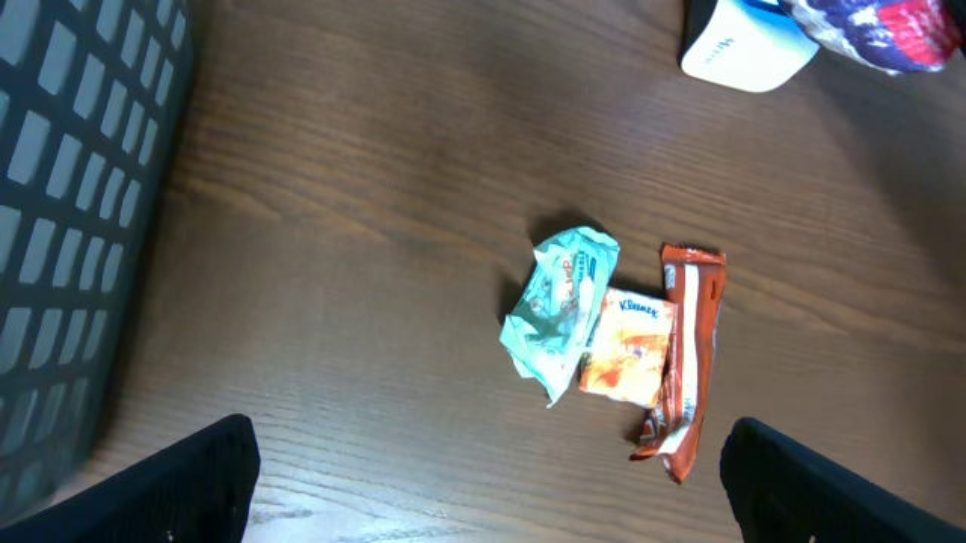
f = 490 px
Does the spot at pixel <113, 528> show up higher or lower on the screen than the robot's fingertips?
lower

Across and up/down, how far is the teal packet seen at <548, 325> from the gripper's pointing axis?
right 4.0 centimetres, down 9.6 centimetres

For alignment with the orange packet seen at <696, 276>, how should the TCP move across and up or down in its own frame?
right 15.2 centimetres, down 8.6 centimetres

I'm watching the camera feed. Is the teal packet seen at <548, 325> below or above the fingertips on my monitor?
above

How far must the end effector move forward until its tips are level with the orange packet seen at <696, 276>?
24.6 centimetres

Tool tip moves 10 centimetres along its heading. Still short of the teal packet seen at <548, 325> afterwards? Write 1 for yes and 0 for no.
1

